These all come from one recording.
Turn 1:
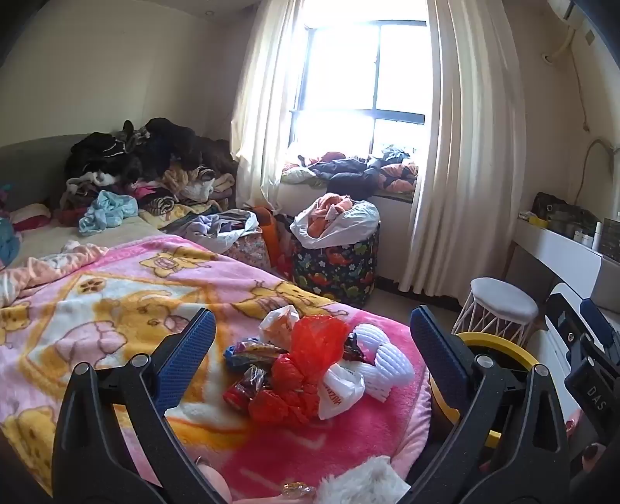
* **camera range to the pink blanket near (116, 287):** 0.4 meters
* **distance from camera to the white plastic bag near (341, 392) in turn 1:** 0.2 meters
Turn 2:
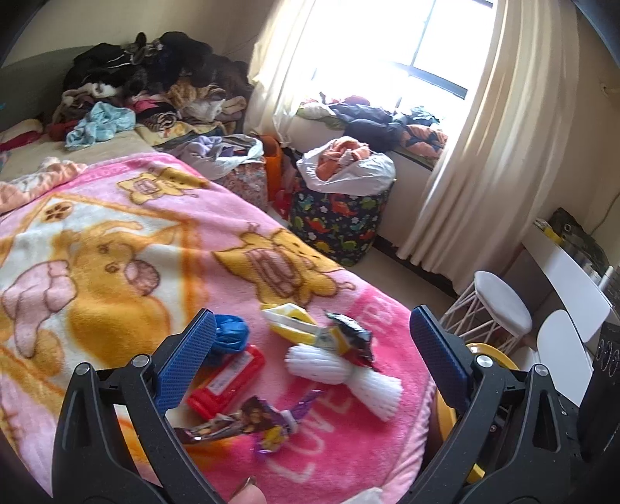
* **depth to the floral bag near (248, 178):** 1.3 meters
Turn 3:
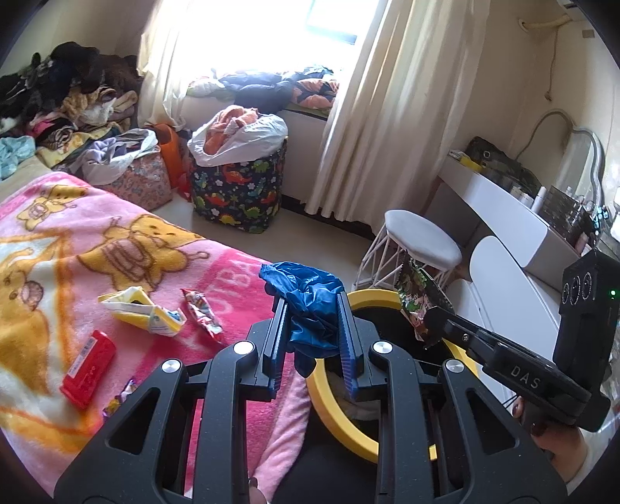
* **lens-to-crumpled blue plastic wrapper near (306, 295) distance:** 0.1 meters
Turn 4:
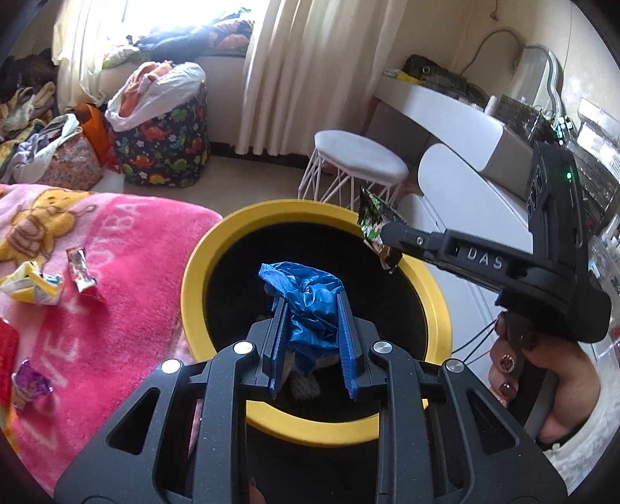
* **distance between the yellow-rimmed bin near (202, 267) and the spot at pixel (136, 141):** 1.0 meters
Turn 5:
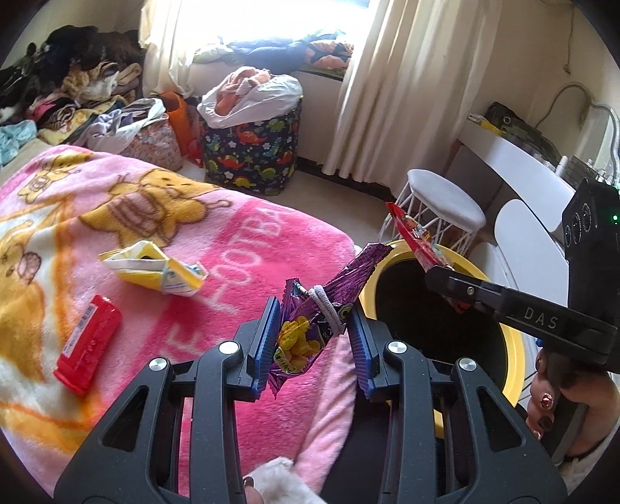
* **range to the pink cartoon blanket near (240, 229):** 0.3 meters
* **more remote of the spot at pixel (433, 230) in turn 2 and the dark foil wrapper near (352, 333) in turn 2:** the spot at pixel (433, 230) in turn 2
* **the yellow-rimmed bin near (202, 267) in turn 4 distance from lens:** 0.2 meters
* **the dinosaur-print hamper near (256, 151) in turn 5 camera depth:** 1.0 meters
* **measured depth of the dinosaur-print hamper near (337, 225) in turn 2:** 1.2 meters
